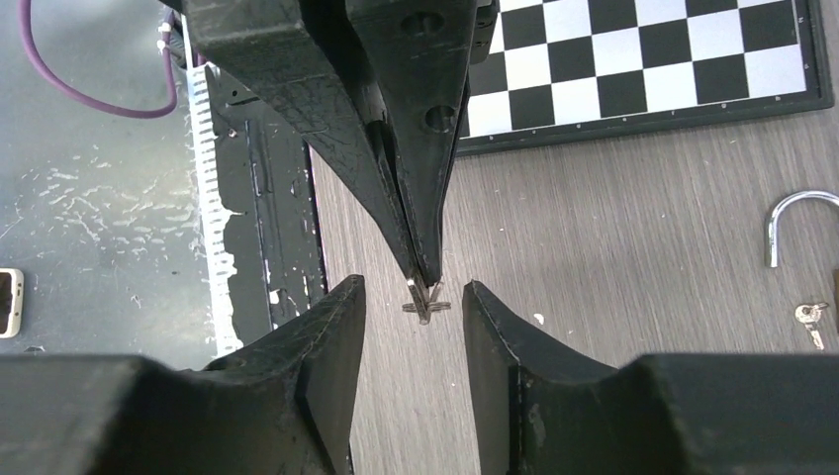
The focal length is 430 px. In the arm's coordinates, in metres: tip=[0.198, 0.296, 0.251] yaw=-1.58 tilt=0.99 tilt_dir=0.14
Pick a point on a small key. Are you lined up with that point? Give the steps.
Small key: at (808, 312)
Spot straight below the gripper: (421, 286)
Gap right in the picture ≈ 0.250 m
Gap up in the picture ≈ -0.020 m
Picture right, in the arm's axes = (cos(yaw), sin(yaw)) = (cos(-1.58), sin(-1.58)) = (-0.009, -1.000)
Picture up, in the arm's axes = (-sin(yaw), cos(yaw)) = (1.000, -0.009)
Move = gap right × picture right + gap up × picture up = 0.250 × (-0.009, -1.000) + (-0.020) × (1.000, -0.009) = (-0.022, -0.250) m
Goal = tip + move = (0.198, 0.296) + (-0.022, -0.250) = (0.176, 0.046) m
Distance to move = √((-0.022)² + (-0.250)²) = 0.251 m
Lined up (within 0.02 m)? 0.251 ≥ 0.02, so no
